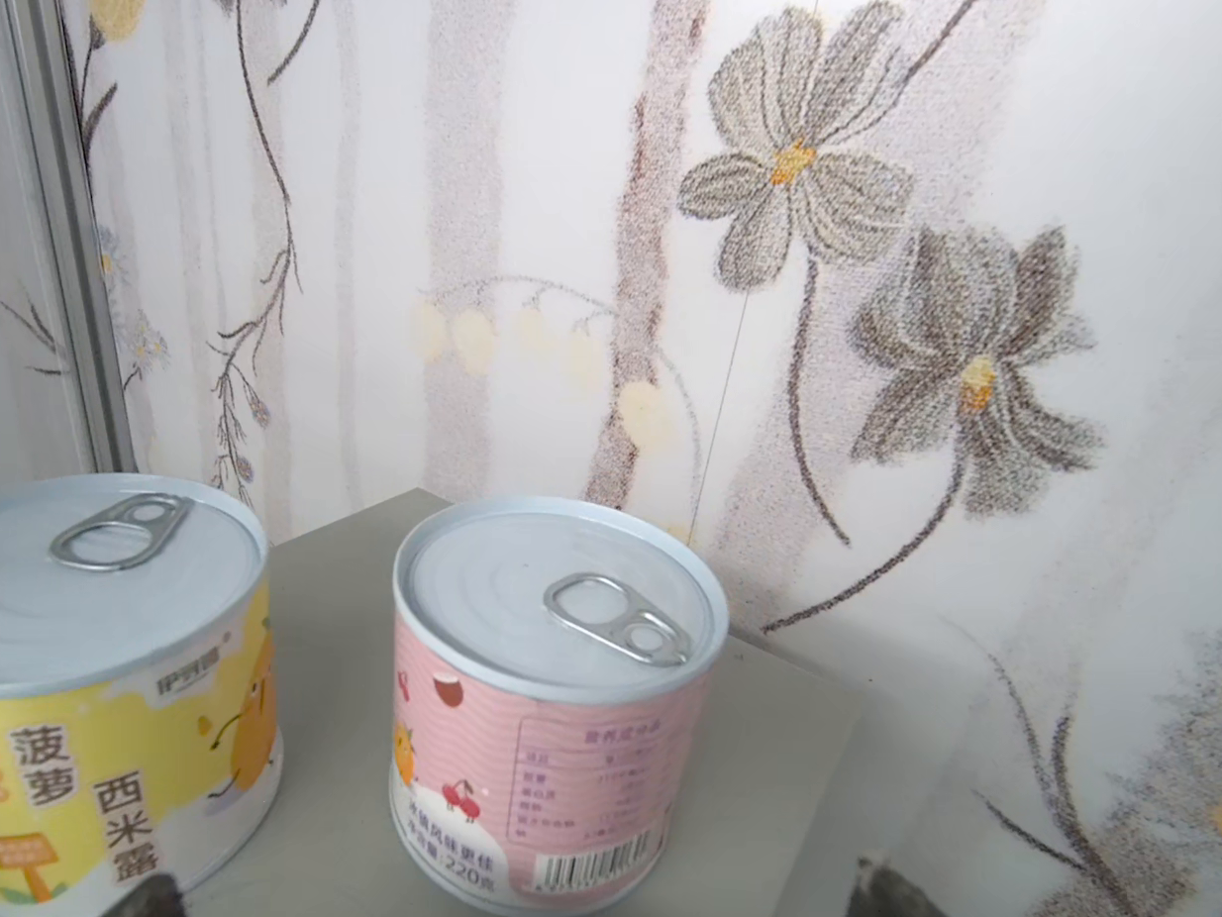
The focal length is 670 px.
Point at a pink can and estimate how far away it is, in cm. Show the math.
Pixel: (561, 626)
Endpoints: (394, 704), (700, 711)
Apparent span = √((700 - 394)² + (711 - 704)²) = 306 px
True span ≈ 6.4 cm
Depth = focal length · true span / apparent span = 670 · 6.4 / 306 = 14.0 cm
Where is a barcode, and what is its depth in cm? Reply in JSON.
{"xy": [561, 873], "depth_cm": 14.5}
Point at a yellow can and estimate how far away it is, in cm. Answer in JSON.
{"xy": [52, 635], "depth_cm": 12.1}
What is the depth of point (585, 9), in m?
0.31
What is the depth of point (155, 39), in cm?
48.4
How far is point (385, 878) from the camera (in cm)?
15.5
